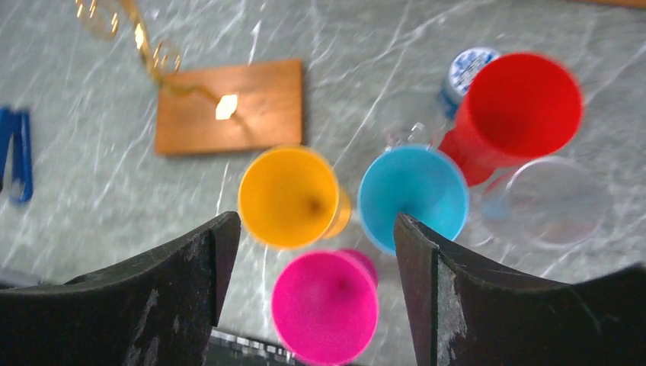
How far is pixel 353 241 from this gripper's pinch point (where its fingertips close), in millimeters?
271

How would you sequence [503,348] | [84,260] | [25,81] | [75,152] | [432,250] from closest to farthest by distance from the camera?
[503,348]
[432,250]
[84,260]
[75,152]
[25,81]

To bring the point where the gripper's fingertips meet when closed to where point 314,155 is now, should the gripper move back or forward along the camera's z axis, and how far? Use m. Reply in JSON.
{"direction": "forward", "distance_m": 0.117}

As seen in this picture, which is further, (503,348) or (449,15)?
(449,15)

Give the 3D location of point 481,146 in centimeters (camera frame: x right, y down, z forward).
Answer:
(11.7, -2.7, 25.2)

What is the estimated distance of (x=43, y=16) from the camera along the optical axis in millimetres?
559

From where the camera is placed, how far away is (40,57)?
54.5 centimetres

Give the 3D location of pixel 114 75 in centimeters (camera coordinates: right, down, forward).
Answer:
(-33.6, -16.6, 51.4)

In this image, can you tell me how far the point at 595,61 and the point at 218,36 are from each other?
19.84 inches

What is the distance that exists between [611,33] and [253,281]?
54.0 centimetres

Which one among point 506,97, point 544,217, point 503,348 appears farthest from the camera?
point 506,97

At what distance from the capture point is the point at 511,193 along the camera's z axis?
0.206 metres

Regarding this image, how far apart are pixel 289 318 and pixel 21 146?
537 millimetres

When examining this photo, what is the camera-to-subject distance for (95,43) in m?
0.531

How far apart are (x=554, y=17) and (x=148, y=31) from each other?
1.906ft

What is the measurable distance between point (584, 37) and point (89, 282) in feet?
1.752

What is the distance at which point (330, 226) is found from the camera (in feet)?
0.861

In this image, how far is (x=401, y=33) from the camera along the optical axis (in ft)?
1.458

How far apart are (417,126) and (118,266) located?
38.4cm

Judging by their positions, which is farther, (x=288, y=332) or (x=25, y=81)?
(x=25, y=81)

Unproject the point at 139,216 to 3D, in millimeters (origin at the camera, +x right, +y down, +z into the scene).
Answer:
(-269, 49, 468)

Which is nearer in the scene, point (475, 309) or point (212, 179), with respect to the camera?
point (475, 309)

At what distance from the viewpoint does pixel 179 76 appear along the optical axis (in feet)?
1.536

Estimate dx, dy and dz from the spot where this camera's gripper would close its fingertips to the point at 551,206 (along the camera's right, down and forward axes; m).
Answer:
(0.141, -0.004, 0.050)

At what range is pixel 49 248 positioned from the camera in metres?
0.485

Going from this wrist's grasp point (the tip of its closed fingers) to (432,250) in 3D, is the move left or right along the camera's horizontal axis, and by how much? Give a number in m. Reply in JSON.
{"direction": "right", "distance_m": 0.036}

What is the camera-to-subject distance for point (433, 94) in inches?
16.69
